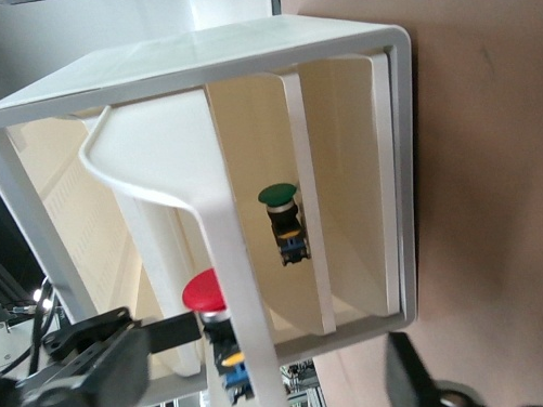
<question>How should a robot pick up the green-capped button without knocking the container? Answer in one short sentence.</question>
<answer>Grip it gently around its body, keeping the fingers clear of the white dividers.</answer>
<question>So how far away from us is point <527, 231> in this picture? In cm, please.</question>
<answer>21.7cm</answer>
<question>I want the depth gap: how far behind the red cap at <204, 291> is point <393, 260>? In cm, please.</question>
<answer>13.3cm</answer>
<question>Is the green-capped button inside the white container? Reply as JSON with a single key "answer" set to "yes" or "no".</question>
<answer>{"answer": "yes"}</answer>
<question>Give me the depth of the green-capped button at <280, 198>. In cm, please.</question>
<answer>40.7cm</answer>
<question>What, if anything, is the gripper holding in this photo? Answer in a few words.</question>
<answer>Nothing; its jaws are open</answer>
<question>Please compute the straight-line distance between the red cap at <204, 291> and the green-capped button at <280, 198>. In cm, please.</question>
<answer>17.7cm</answer>
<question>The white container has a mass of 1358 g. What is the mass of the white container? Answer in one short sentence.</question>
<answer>The white container has a mass of 1358 g.</answer>
